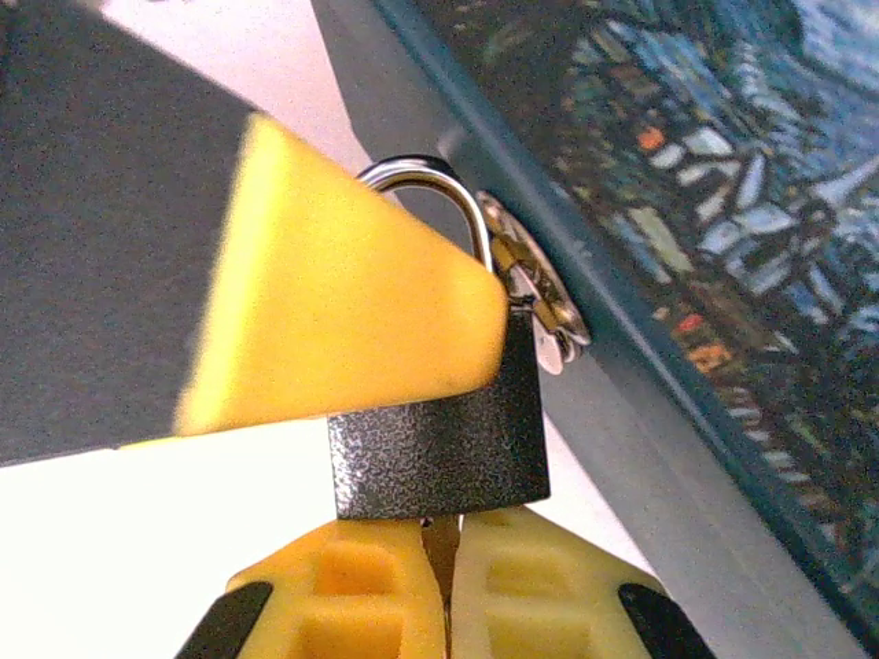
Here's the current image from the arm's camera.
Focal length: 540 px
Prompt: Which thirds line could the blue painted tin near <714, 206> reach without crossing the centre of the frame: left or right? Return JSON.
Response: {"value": "right"}

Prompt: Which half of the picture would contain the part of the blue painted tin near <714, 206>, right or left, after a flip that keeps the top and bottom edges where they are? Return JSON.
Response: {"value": "left"}

